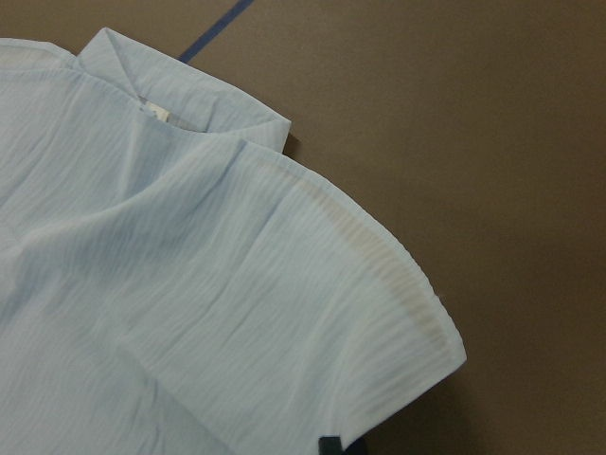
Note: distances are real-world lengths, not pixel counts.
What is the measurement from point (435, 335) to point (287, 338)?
3.45 inches

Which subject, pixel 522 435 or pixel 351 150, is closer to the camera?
pixel 522 435

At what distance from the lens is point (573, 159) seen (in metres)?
0.27

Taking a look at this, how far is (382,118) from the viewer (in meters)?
0.30

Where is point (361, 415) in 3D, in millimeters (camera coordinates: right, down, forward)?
(26, 87, 201)

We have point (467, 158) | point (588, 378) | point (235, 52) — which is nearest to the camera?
point (588, 378)

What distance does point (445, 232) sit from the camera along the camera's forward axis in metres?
0.27

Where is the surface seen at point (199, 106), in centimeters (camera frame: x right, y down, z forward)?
(-7.8, -8.9, 32.8)

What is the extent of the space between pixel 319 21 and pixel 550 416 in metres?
0.30

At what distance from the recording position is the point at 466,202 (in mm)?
274

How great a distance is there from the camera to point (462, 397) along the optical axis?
0.25m

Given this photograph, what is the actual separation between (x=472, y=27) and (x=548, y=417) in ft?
0.82

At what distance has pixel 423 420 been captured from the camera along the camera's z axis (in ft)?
0.83

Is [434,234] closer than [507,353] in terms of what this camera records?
No

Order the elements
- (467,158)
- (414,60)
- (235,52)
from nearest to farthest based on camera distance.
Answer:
(467,158) < (414,60) < (235,52)

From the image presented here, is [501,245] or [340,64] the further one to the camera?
[340,64]

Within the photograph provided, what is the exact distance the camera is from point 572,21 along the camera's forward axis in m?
0.28

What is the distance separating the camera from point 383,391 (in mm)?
205

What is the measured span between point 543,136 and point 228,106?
21.4cm

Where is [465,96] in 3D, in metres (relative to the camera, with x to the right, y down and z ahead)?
(0.106, -0.086, 0.289)

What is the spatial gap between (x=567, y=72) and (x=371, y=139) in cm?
12.9

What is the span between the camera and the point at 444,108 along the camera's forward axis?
0.29m

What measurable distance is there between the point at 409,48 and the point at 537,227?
0.485ft
